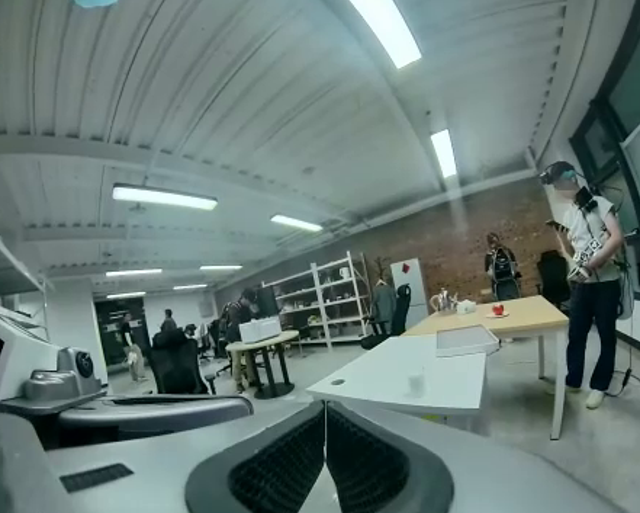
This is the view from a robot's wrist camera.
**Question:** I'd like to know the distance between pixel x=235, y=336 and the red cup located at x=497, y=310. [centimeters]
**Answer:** ~312.1 cm

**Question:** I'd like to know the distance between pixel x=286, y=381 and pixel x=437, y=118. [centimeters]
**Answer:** ~387.6 cm

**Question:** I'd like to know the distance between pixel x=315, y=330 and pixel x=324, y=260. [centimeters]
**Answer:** ~180.4 cm

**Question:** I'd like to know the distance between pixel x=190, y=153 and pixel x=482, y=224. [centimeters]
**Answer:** ~457.3 cm

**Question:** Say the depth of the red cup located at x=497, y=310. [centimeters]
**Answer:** ~117.3 cm

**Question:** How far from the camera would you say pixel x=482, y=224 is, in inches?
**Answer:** ~138.4 in

